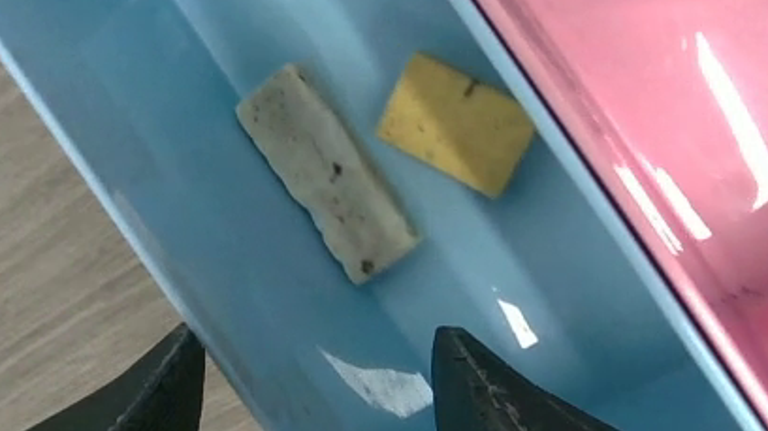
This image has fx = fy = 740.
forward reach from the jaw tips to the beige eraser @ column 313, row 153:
2.1 in.
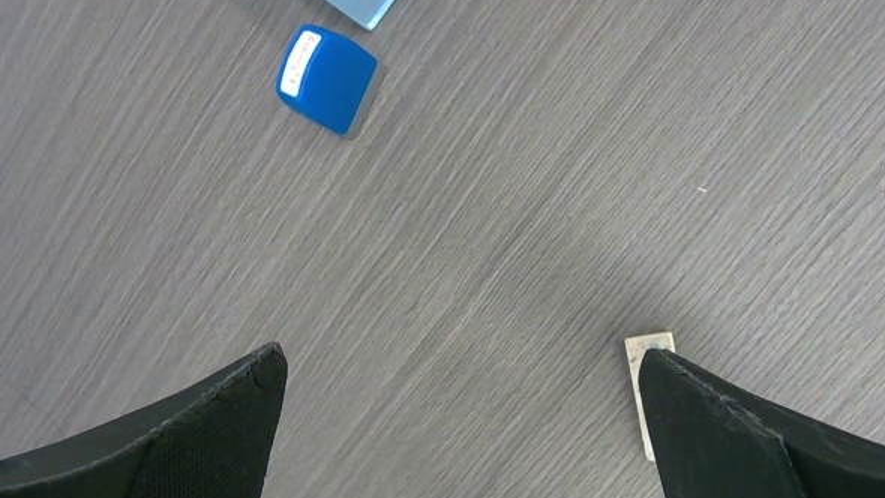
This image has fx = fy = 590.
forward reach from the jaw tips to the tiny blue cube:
6.5 in.
